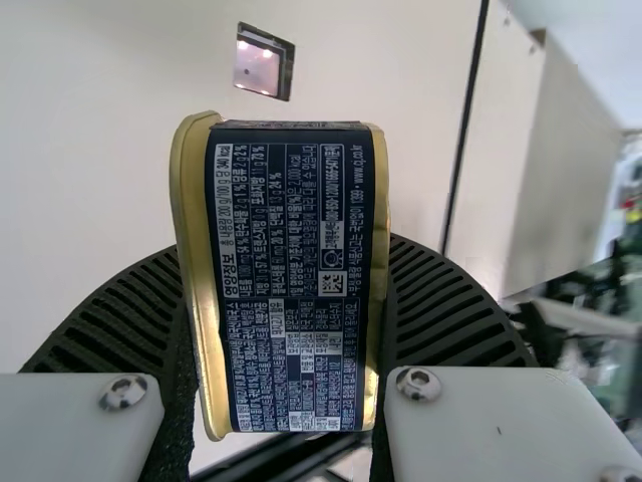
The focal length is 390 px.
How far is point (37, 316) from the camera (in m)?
0.257
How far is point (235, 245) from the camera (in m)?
0.093
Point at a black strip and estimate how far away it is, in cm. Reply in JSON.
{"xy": [444, 243], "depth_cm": 63.9}
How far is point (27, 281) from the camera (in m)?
0.249
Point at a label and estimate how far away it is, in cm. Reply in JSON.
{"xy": [291, 193], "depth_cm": 9.0}
